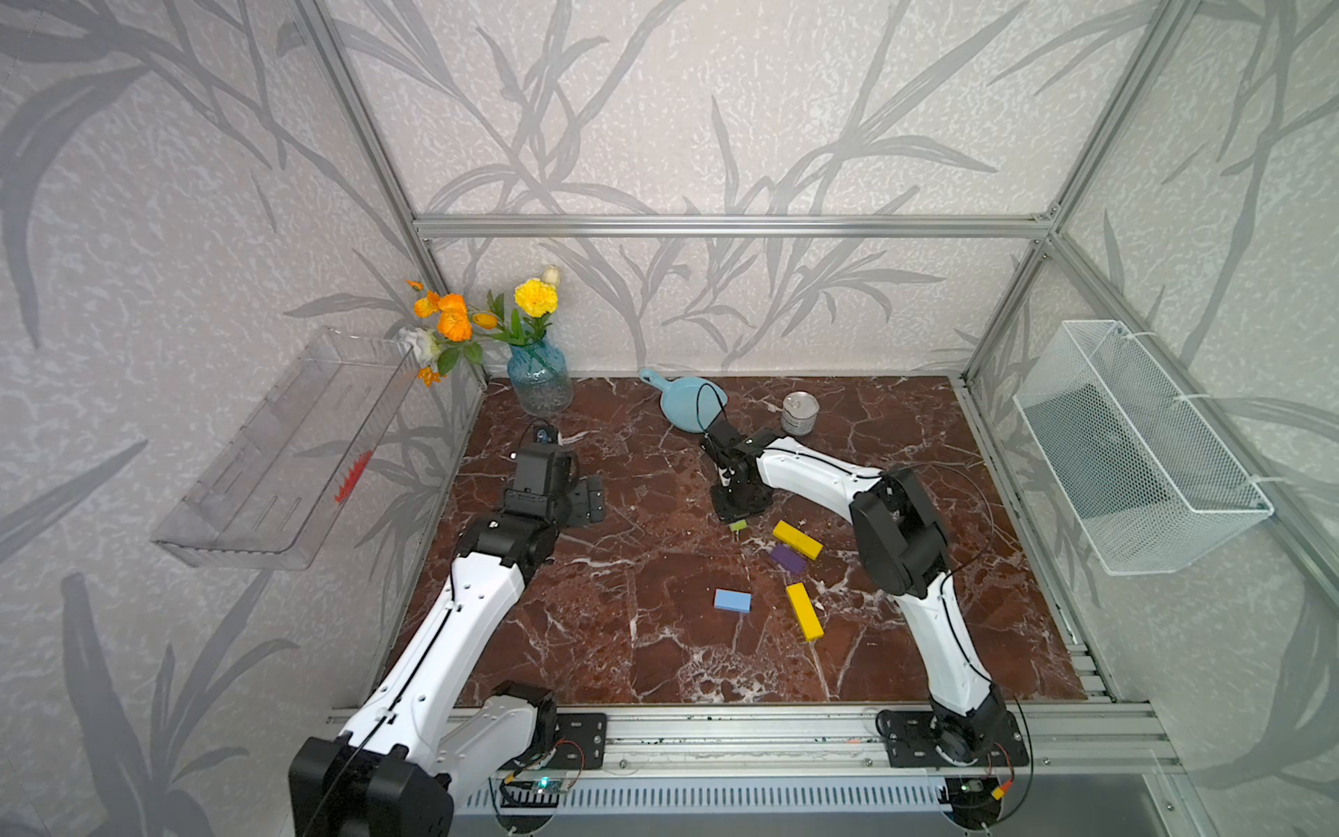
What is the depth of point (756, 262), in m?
1.053
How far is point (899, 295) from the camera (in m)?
1.113
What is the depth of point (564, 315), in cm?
114.6
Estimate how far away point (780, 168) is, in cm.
90.8
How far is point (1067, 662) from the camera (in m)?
0.829
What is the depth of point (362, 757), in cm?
39.7
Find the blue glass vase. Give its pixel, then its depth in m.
(540, 376), 1.074 m
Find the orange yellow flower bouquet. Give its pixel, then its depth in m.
(459, 333), 0.809 m
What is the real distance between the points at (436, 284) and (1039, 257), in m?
1.188
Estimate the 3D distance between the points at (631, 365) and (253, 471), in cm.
75.0
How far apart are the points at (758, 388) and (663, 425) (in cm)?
24.6
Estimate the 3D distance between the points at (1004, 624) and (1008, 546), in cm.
15.2
